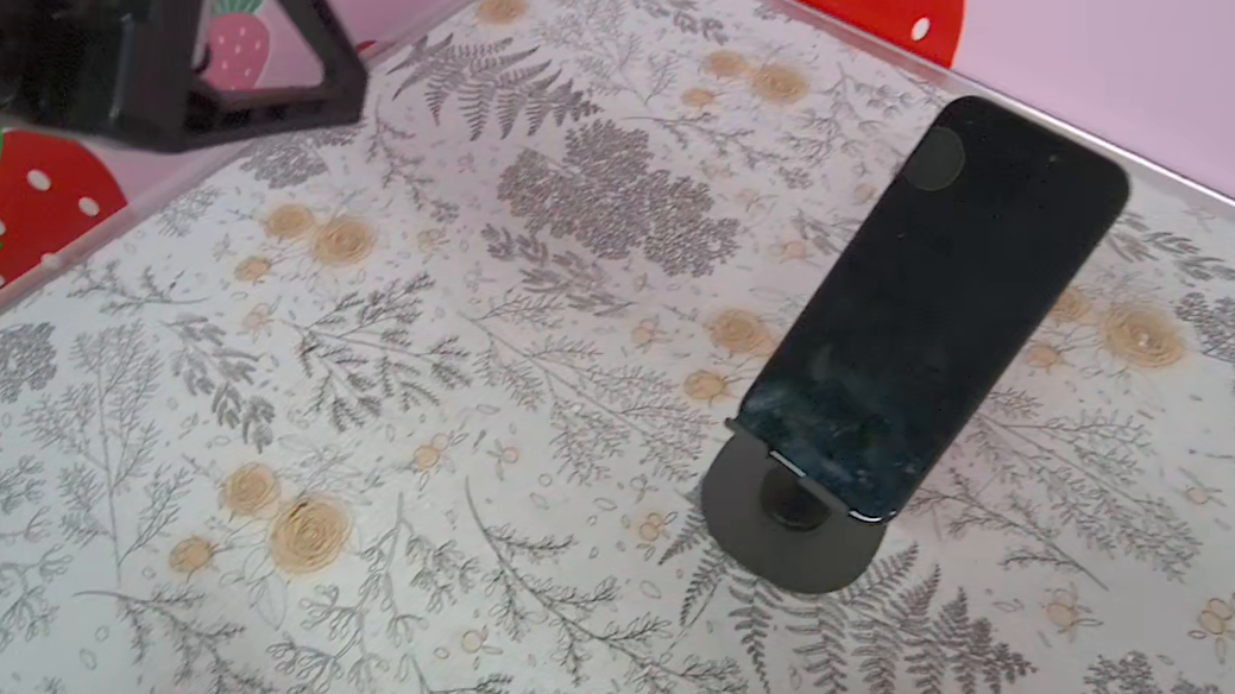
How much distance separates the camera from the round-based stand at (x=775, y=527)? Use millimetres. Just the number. 372
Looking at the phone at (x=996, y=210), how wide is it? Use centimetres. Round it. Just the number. 7
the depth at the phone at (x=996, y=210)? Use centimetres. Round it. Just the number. 29
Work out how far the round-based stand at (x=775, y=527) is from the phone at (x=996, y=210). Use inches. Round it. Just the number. 6
